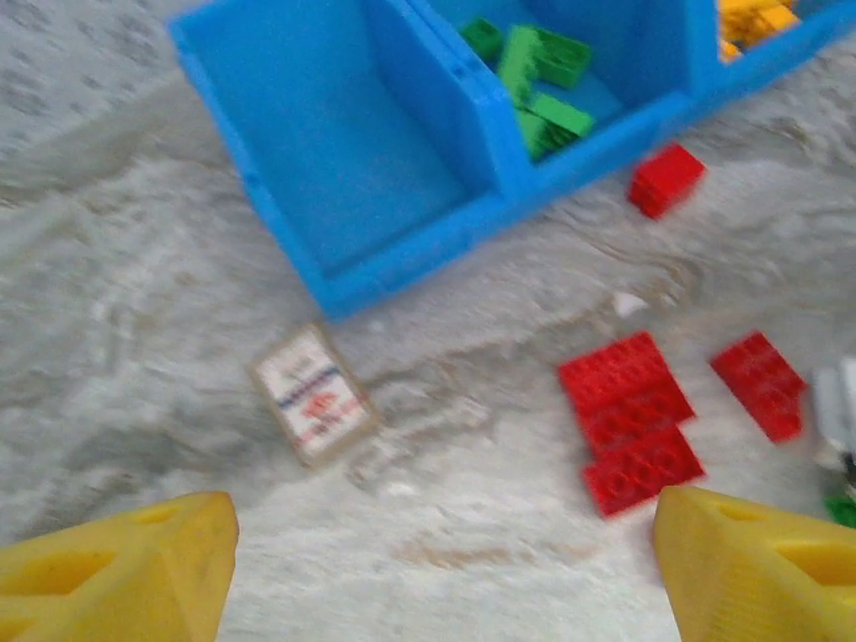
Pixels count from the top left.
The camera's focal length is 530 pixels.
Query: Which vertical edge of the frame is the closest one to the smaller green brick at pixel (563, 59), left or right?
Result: Right.
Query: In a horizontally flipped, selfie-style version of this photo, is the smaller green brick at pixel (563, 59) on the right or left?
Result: Left.
